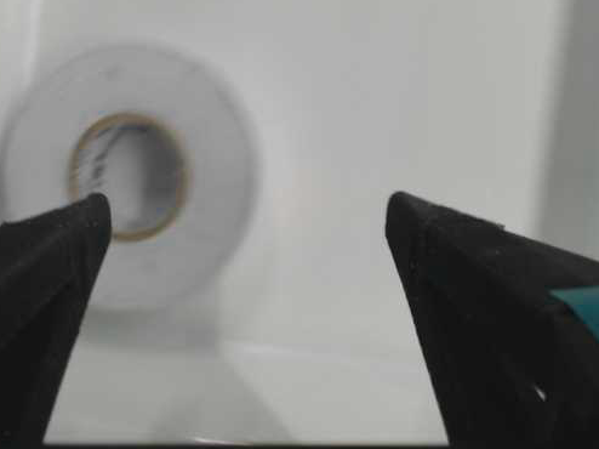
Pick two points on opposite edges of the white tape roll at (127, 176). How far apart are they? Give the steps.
Actual span ≈ 7.2 cm
Edges: (42, 82), (226, 259)
Apparent span = √((226 − 42)² + (259 − 82)²) = 255 px
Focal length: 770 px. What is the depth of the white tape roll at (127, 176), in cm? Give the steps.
Depth = focal length × actual span / apparent span = 770 × 7.2 / 255 = 21.7 cm
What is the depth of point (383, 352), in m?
0.224
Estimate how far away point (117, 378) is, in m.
0.236
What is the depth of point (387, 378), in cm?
22.2
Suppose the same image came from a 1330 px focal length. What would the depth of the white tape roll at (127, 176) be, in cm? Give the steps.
Depth = focal length × actual span / apparent span = 1330 × 7.2 / 255 = 37.6 cm
